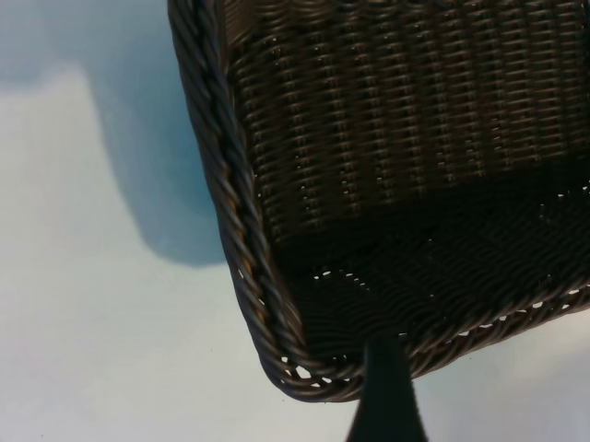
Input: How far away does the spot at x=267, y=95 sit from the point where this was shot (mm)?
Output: approximately 261 mm
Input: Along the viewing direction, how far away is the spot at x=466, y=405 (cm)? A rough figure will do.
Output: approximately 37 cm
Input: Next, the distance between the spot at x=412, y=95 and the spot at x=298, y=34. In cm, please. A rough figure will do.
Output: approximately 8 cm
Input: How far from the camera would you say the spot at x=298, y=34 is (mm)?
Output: approximately 261 mm
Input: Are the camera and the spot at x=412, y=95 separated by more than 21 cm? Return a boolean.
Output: true
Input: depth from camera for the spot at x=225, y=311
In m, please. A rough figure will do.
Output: approximately 0.29 m
